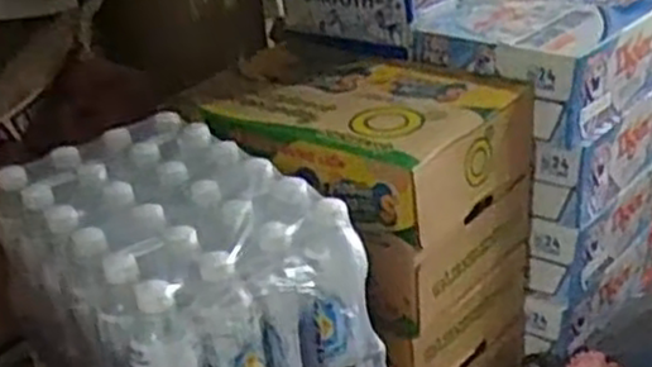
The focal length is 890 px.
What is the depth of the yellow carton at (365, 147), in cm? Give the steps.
Endpoints: (198, 110), (530, 172)
Physical size ≈ 43.1 cm
Apparent size = √((530 − 198)² + (172 − 110)²) = 338 px
Depth = focal length × physical size / apparent size = 890 × 43.1 / 338 = 113.5 cm
